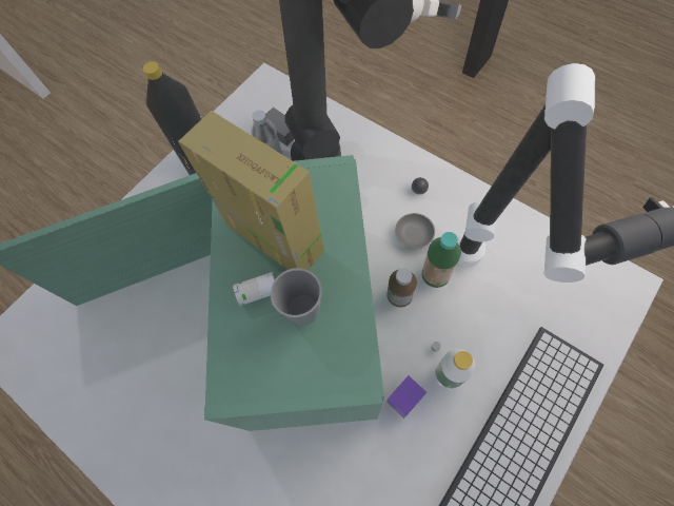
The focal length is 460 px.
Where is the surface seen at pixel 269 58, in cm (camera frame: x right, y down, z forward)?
(-36.5, -104.4, 246.1)

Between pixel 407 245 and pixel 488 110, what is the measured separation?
1.524 metres

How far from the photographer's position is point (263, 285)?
2.214 feet

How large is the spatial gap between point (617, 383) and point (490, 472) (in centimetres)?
116.4

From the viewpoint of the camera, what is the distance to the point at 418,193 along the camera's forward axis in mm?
1054

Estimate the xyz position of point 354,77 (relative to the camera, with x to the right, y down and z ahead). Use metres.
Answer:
(0.090, -0.908, 2.372)

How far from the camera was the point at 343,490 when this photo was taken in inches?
32.66

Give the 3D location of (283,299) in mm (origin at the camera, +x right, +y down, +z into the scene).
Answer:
(-77, 68, 666)

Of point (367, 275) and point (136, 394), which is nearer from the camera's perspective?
point (367, 275)

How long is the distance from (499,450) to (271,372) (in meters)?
0.464

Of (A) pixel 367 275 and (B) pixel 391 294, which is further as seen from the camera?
(B) pixel 391 294

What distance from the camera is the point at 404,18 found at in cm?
70.3

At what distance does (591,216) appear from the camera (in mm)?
1972

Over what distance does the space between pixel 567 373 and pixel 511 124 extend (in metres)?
1.615

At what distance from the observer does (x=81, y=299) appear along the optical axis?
989mm

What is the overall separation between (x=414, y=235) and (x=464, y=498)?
521 millimetres

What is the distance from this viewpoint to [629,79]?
2.268 meters

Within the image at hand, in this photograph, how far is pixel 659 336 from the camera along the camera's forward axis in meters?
1.749

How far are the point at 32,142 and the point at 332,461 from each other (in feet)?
7.595

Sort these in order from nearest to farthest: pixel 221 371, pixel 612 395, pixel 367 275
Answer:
pixel 221 371, pixel 367 275, pixel 612 395

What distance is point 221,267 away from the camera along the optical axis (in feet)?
2.382

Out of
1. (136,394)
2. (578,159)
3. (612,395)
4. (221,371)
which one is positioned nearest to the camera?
(578,159)
